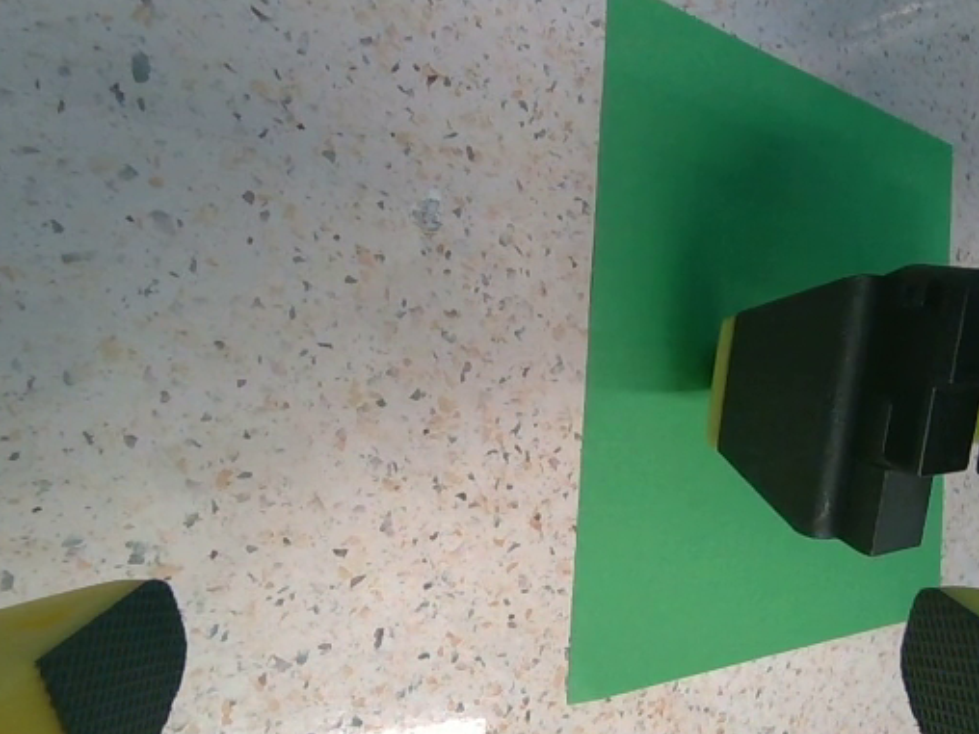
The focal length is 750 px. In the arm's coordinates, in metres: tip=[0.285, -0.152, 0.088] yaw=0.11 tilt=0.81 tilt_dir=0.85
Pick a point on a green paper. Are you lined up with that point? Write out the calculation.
Green paper: pixel (754, 183)
Going straight down, the gripper lands at: (312, 522)
Error right in the image ≈ 0.143 m
Error up in the image ≈ 0.093 m
Image right, in the arm's axes = (cos(yaw), sin(yaw)) = (cos(0.11), sin(0.11)) = (0.994, 0.110)
Image up, in the arm's axes = (-sin(yaw), cos(yaw)) = (-0.110, 0.994)
Move = error right * image right + error up * image up = 0.143 * (0.994, 0.110) + 0.093 * (-0.110, 0.994) = (0.132, 0.108) m
Target = tip + move = (0.285, -0.152) + (0.132, 0.108) = (0.417, -0.044) m
Distance to move = sqrt(0.132^2 + 0.108^2) = 0.171 m
Lined up (within 0.02 m)? 0.171 >= 0.02, so no
